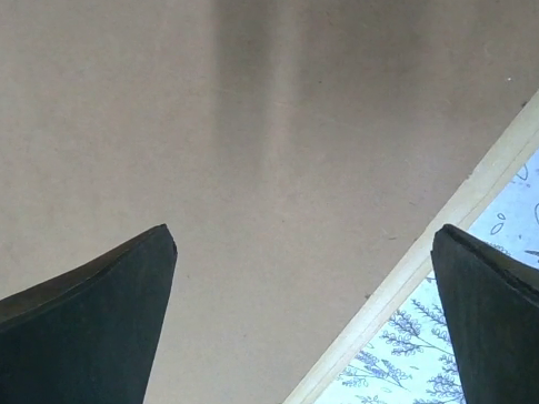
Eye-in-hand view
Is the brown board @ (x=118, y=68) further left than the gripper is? yep
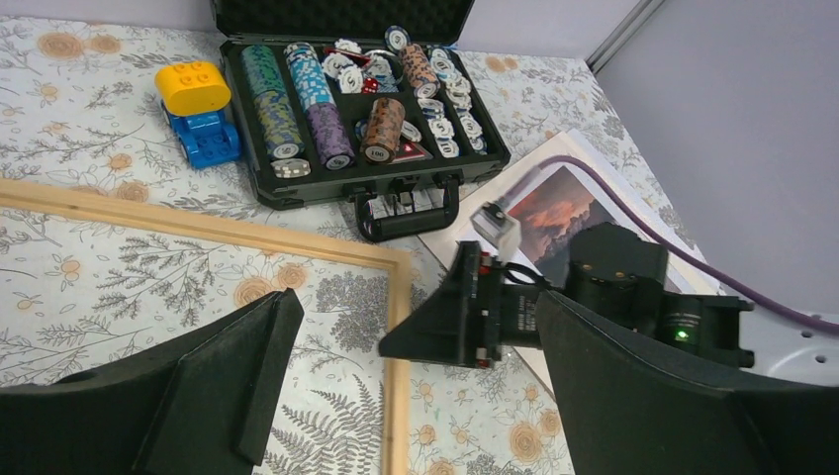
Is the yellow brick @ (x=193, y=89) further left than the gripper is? yep
